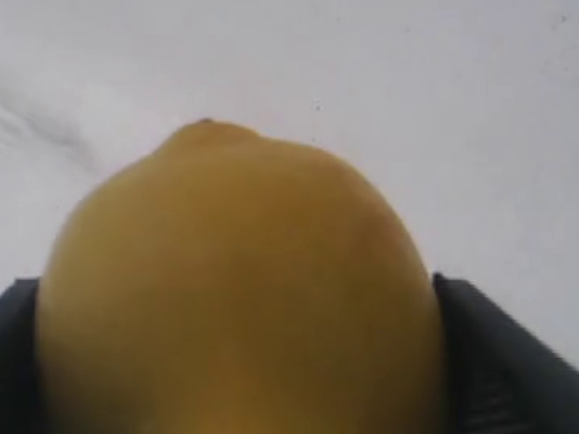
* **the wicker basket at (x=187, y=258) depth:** can't see any wicker basket
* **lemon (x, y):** (x=237, y=307)
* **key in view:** N
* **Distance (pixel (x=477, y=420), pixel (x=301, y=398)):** 24 mm
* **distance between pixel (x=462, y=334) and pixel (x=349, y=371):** 19 mm
